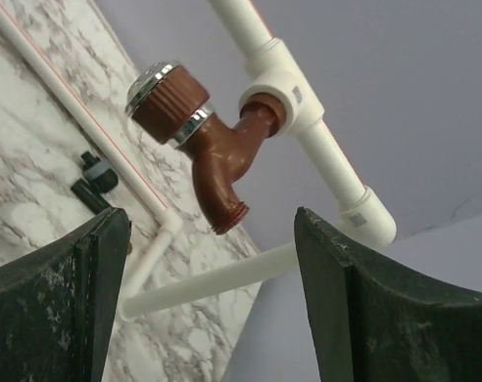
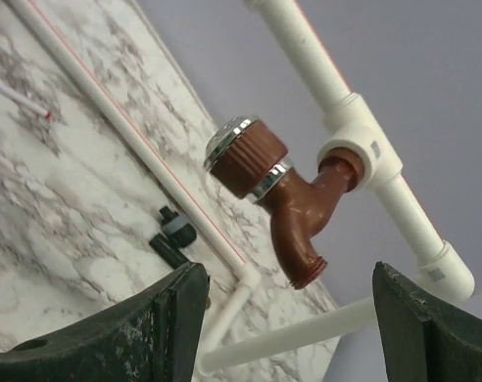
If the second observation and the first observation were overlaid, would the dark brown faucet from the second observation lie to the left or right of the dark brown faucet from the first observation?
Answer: right
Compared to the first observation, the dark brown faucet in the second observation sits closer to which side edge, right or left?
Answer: right
